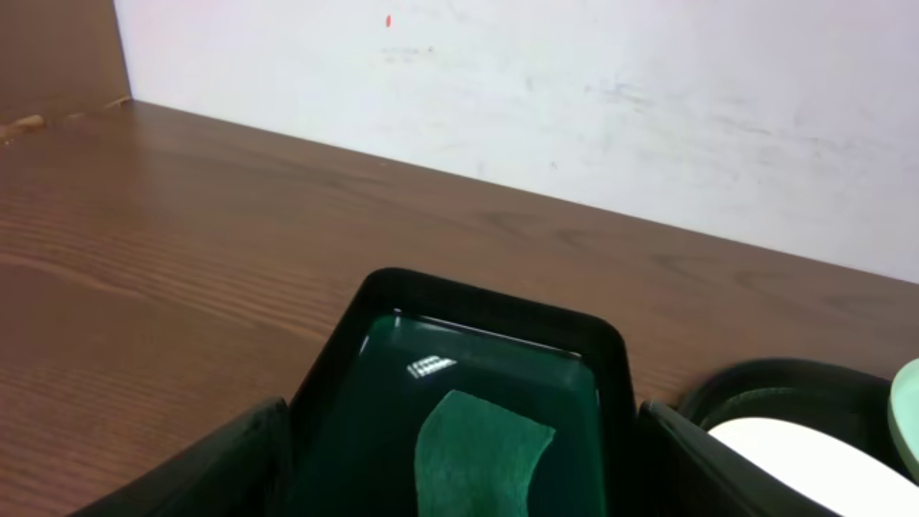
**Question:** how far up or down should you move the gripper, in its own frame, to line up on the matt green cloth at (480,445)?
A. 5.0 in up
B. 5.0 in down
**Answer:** B.

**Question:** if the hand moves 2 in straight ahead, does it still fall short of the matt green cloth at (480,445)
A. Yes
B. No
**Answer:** A.

